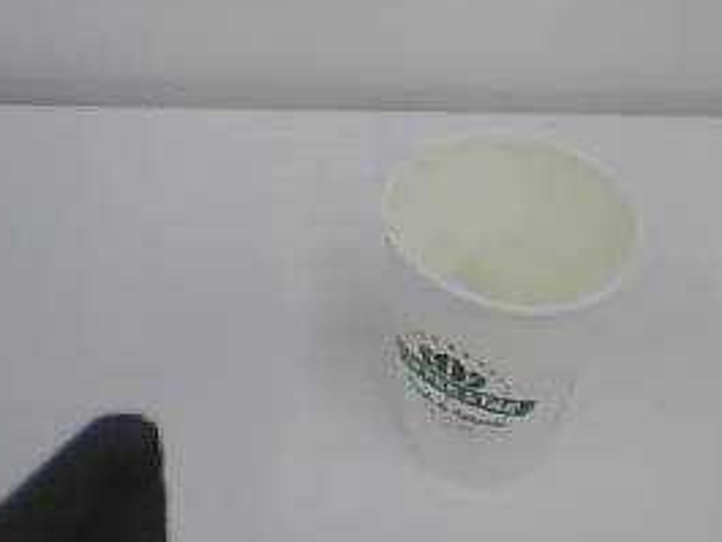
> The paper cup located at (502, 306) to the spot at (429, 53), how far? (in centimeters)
27.6cm
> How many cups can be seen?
One.
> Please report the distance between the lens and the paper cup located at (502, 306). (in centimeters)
41.7cm
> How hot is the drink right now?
Can't tell from the photo.
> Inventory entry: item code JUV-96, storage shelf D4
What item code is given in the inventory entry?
JUV-96
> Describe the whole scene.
A white cup with a green and black logo stands on a plain white surface, with something pale filling it near the top. A dark object, probably part of the gripper, pokes in at the lower left corner. Behind the surface is a pale grey-white background.
